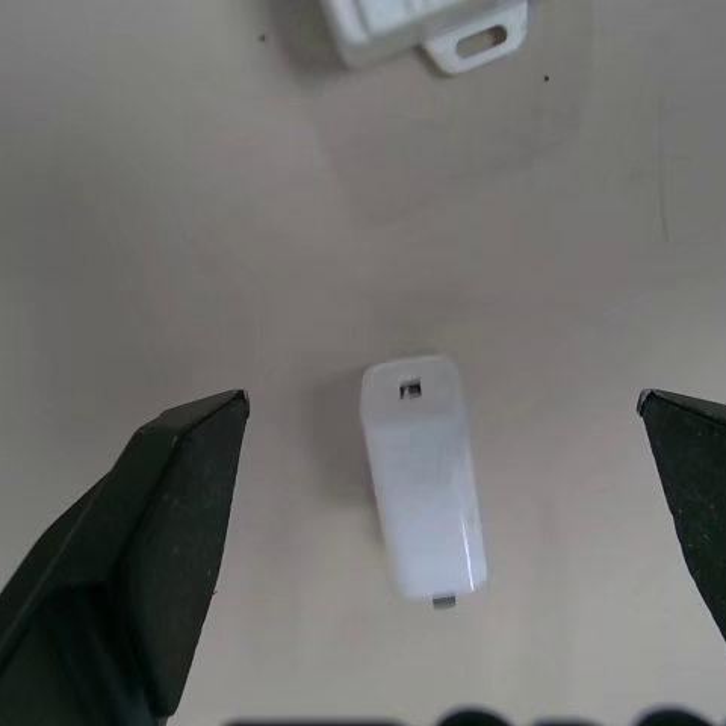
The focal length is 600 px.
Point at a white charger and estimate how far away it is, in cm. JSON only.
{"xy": [425, 492], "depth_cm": 13.4}
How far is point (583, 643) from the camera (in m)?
0.179
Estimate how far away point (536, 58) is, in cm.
12.5
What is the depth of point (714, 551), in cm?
8.2
